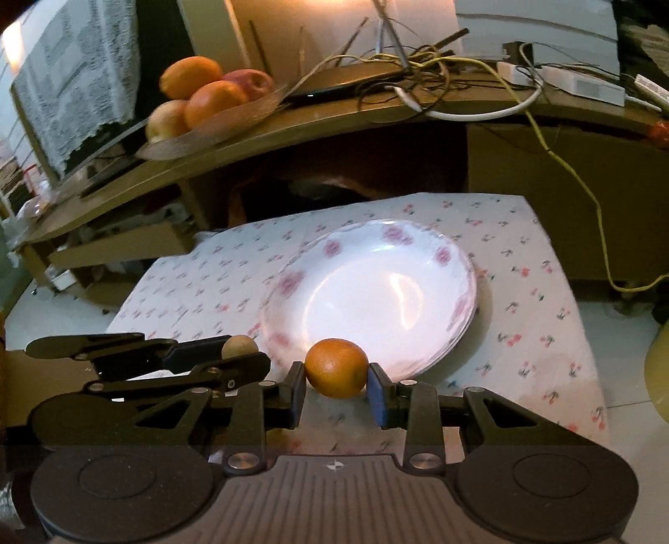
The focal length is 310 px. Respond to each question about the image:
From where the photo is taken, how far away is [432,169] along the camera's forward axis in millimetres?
415

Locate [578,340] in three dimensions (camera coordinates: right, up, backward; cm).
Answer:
(18.9, -3.6, -18.7)

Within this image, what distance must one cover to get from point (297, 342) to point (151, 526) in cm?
22.2

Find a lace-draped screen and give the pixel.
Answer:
(79, 75)

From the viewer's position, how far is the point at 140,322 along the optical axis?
35.7cm

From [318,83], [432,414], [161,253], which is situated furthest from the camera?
[161,253]

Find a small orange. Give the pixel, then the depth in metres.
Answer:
[337, 367], 0.132 metres

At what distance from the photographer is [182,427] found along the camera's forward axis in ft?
0.208

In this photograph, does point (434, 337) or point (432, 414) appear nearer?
point (432, 414)

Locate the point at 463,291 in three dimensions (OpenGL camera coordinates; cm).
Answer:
(9.6, 0.3, -22.1)

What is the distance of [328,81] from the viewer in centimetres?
39.0

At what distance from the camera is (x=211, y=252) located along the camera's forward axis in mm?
416

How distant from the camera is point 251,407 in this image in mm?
79

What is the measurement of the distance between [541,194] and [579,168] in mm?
65

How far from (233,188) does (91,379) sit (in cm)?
41.7

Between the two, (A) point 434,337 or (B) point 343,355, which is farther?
(A) point 434,337

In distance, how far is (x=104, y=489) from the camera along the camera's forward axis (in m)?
0.037

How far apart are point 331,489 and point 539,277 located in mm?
268

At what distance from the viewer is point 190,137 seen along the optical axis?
315mm
